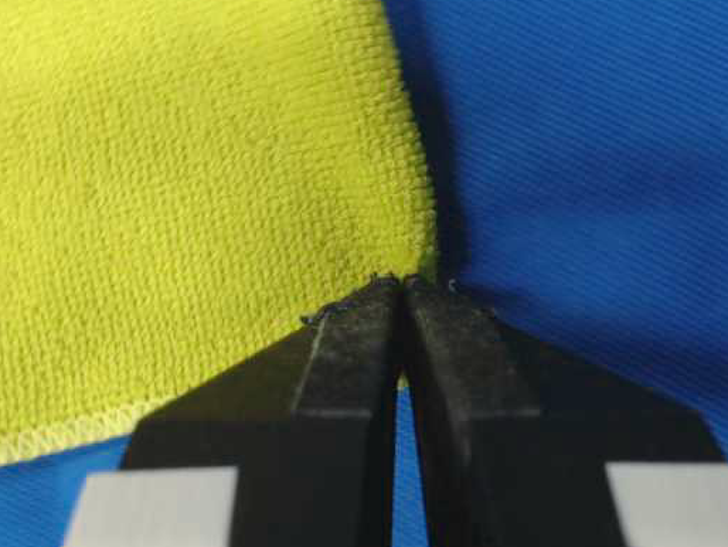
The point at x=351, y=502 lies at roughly 78 mm from the camera.
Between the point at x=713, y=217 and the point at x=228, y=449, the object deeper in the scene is the point at x=713, y=217.
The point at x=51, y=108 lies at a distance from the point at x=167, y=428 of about 101 mm.
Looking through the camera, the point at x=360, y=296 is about 141 mm away.
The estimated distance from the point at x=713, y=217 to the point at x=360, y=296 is 65 mm.
